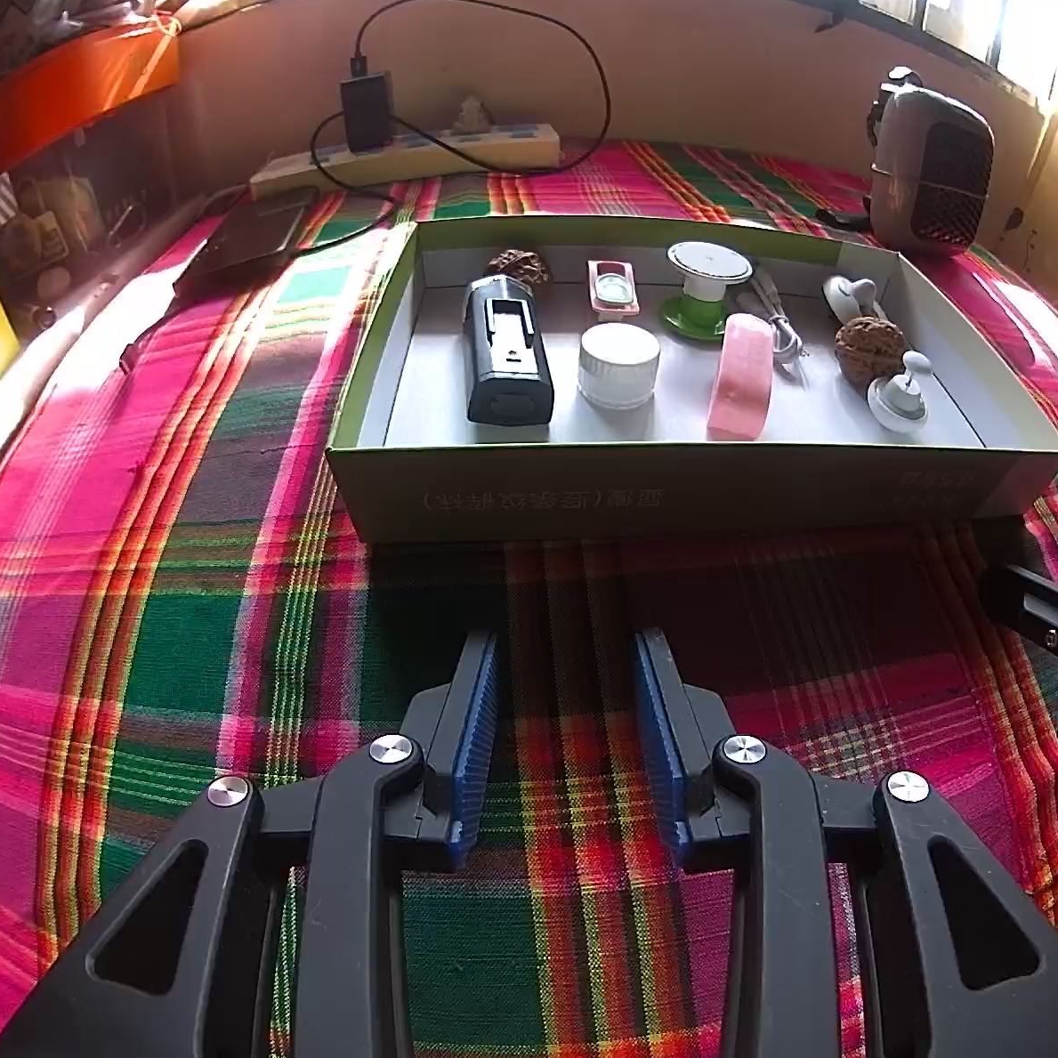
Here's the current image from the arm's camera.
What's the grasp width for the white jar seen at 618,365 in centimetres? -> 2.6 centimeters
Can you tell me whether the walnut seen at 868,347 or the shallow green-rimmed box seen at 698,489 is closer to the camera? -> the shallow green-rimmed box
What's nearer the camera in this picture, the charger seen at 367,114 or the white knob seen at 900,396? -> the white knob
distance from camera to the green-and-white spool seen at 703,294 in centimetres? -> 20.1 centimeters
